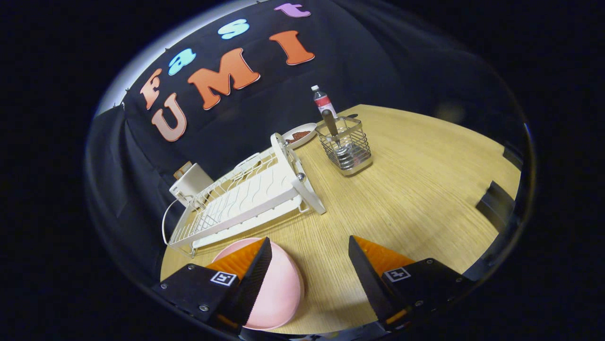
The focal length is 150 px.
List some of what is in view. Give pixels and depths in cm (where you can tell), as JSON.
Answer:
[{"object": "white box", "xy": [189, 184], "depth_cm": 48.9}, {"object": "spoon", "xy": [330, 126]}, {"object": "wooden table", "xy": [416, 189], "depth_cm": 19.1}, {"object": "wire basket", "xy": [347, 146]}, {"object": "white dish rack", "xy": [246, 198], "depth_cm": 38.9}, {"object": "red label", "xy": [324, 102], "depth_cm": 52.3}]

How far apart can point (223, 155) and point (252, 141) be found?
0.198 m

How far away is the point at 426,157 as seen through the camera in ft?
0.742

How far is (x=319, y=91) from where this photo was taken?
50.9 cm

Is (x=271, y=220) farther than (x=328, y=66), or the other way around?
(x=328, y=66)

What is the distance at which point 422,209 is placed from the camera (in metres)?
0.162

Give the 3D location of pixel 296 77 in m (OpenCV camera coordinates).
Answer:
(-0.048, -0.554, 0.612)

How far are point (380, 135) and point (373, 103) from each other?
511mm

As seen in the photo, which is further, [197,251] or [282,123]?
[282,123]

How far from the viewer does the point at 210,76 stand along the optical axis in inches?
20.34

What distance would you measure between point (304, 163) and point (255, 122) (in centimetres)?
46.3

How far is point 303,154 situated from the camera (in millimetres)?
491

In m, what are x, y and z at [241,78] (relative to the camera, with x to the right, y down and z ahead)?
(-0.320, -0.558, 0.567)

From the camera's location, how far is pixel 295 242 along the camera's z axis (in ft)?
0.709

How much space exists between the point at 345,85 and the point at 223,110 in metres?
0.646

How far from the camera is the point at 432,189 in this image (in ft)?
0.571

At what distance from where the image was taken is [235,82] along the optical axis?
57.3 centimetres

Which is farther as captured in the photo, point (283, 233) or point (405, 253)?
point (283, 233)
